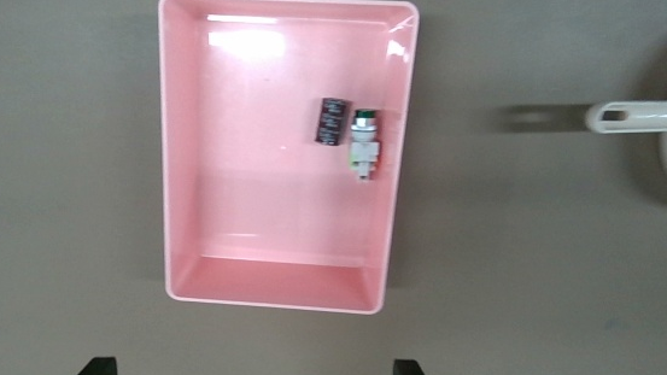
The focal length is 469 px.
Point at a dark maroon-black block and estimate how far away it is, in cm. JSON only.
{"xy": [332, 121], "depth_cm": 54.6}
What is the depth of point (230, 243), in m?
0.617
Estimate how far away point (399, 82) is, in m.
0.471
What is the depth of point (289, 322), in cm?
64.4
